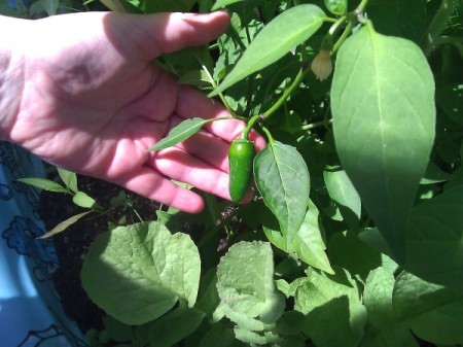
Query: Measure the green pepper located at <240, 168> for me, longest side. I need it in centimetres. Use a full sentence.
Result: In the real world, the longest dimension of the green pepper located at <240, 168> is about 4.3 cm.
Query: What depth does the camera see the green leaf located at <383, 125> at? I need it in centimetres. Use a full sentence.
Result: From the viewpoint of this photo, the green leaf located at <383, 125> is 36.8 cm away.
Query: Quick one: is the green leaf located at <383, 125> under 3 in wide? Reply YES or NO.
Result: YES.
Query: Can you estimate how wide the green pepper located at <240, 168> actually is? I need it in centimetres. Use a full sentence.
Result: To fit around the green pepper located at <240, 168>, the fingers should spread 1.4 cm.
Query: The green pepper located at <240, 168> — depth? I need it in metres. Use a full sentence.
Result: The green pepper located at <240, 168> has a depth from the camera of 0.487 m.
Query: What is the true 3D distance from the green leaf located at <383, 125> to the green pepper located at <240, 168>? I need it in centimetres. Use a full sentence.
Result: The distance from the green leaf located at <383, 125> to the green pepper located at <240, 168> is 13.9 cm.
